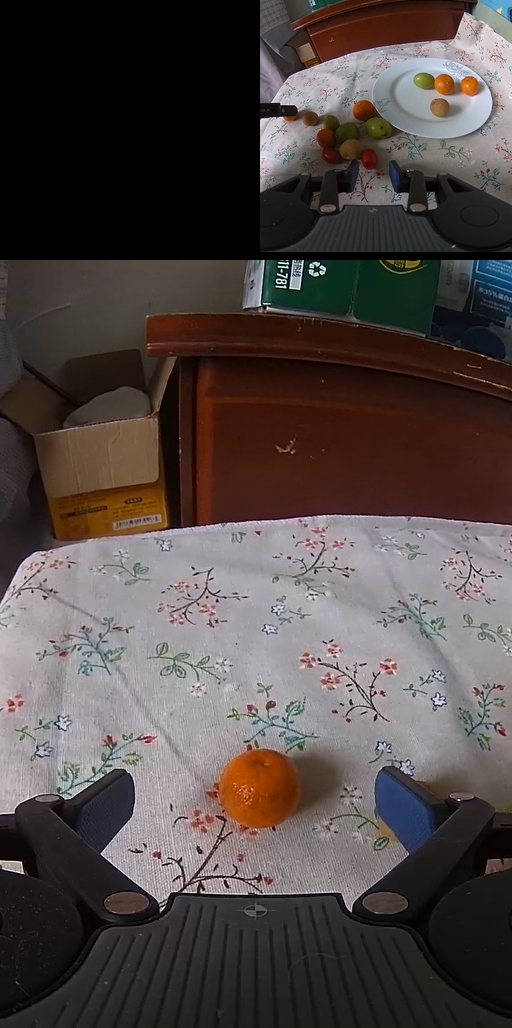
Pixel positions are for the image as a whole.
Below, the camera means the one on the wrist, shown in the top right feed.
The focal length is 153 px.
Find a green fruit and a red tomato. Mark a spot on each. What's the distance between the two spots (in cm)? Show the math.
Green fruit: at (378, 127), depth ≈ 19.6 cm
Red tomato: at (368, 158), depth ≈ 17.7 cm
Offset across the image ≈ 3.7 cm
Depth offset = 19.6 - 17.7 = 1.9 cm
Straight-line distance = √(offset across the image² + depth offset²) = √(3.7² + 1.9²) = 4.2 cm
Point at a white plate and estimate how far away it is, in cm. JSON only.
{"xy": [401, 117], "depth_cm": 21.1}
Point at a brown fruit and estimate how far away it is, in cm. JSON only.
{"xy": [440, 107], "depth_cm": 18.7}
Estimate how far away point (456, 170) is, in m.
0.15
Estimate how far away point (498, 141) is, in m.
0.15
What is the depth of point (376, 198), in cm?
15.7
